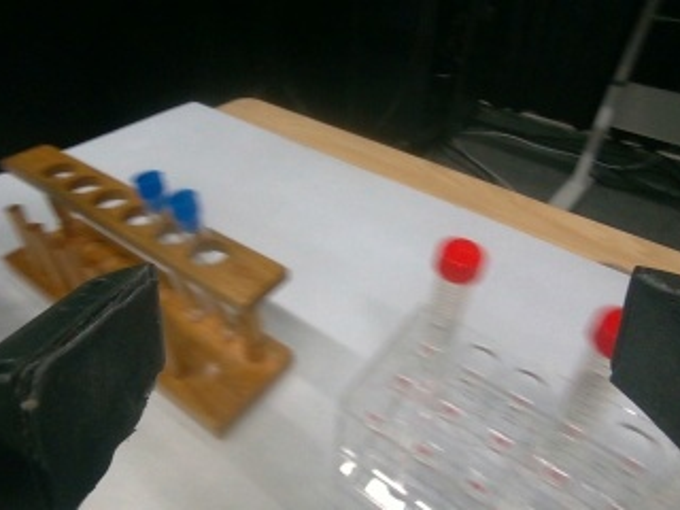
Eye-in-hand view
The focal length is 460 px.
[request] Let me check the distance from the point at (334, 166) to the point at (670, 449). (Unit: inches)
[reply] 15.5 in.
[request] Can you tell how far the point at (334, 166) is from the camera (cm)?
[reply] 51.1 cm.
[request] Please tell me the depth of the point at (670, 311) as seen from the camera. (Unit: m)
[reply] 0.073 m.
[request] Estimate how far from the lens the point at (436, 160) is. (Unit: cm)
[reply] 180.0 cm.
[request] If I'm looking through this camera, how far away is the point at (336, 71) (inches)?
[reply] 61.4 in.
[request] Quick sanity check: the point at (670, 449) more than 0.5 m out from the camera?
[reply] Nope.
